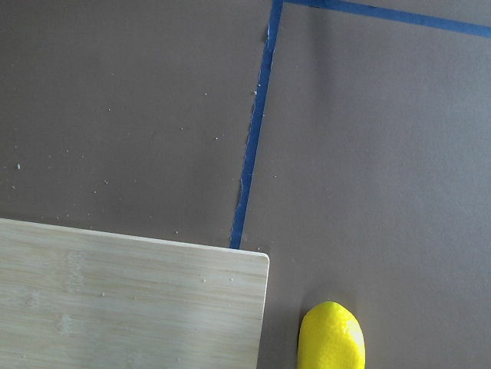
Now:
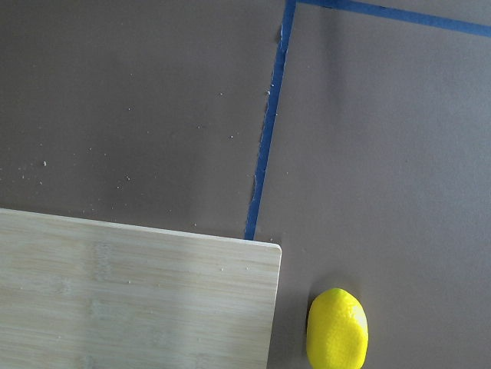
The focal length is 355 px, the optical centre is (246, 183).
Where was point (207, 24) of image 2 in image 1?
[192, 24]
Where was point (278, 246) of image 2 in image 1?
[266, 255]
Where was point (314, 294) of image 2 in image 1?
[306, 308]
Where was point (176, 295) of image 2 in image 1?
[154, 309]
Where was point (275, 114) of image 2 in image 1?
[262, 115]
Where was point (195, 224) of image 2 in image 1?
[176, 232]
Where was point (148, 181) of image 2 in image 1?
[127, 186]
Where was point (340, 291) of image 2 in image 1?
[333, 305]
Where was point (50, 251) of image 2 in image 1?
[18, 260]
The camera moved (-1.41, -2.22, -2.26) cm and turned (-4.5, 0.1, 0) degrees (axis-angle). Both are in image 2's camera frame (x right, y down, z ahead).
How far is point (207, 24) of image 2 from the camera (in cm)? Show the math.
Same point in image 1: (192, 24)
Lens distortion: small
Without the rotation = (192, 24) rotated by (4.5, -0.1, 0) degrees = (189, -11)
Disparity in y = -11 - 24 = -35 px
Pixels from centre = -11 - 183 = -194 px
Depth = (focal length * move down - pixels from centre * move ahead) / disparity = (355 * (-2.22) - (-194) * (-2.26)) / (-35) = (-788.1 - 438.44) / (-35) = -1226.54 / (-35) = 35.0 cm
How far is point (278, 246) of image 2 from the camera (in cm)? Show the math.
Same point in image 1: (266, 255)
Lens distortion: small
Without the rotation = (266, 255) rotated by (4.5, -0.1, 0) degrees = (265, 226)
Disparity in y = 226 - 246 = -20 px
Pixels from centre = 226 - 183 = 43 px
Depth = (focal length * move down - pixels from centre * move ahead) / disparity = (355 * (-2.22) - 43 * (-2.26)) / (-20) = (-788.1 - (-97.18)) / (-20) = -690.92 / (-20) = 34.5 cm
